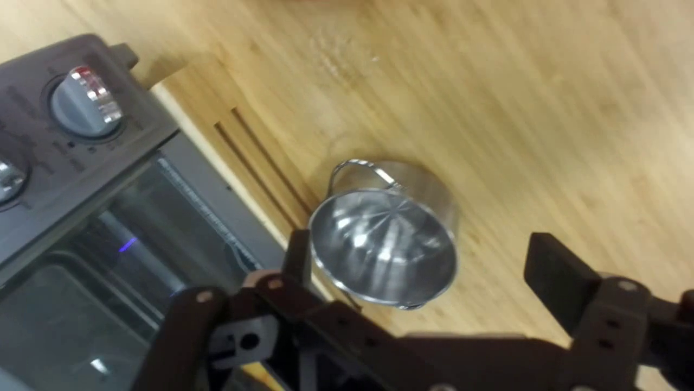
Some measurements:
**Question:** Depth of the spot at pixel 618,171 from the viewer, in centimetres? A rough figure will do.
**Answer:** Estimated at 27 cm.

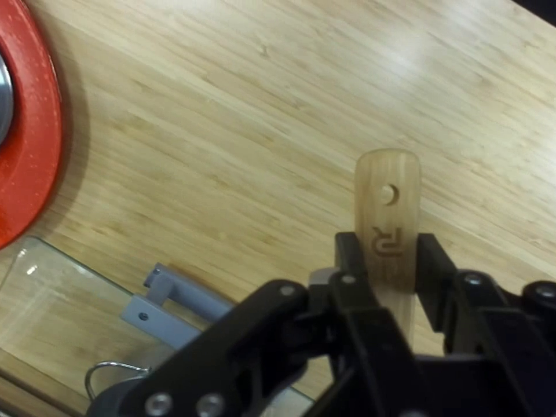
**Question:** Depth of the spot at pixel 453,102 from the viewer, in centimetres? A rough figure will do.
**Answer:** Estimated at 31 cm.

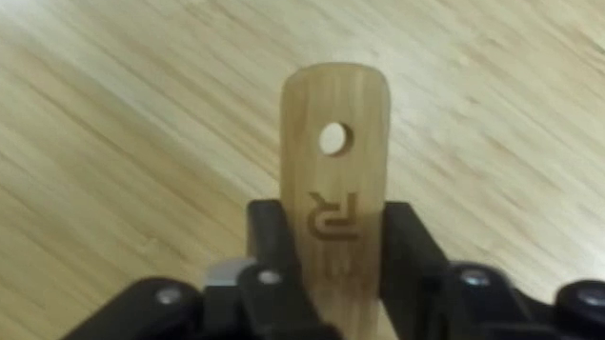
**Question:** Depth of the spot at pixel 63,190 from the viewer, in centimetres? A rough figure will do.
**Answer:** Estimated at 22 cm.

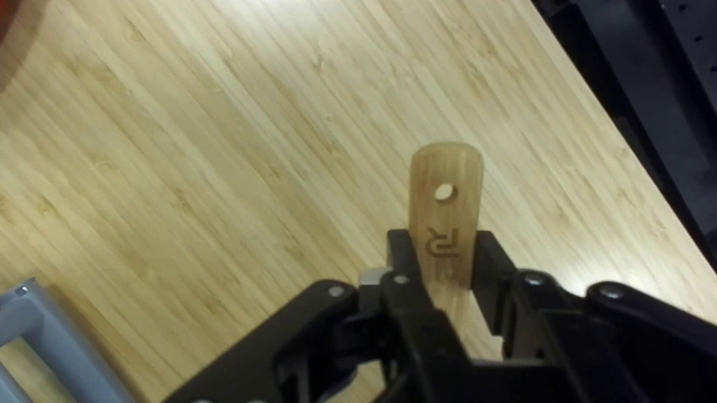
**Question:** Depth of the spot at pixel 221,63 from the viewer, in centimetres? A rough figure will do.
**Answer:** Estimated at 23 cm.

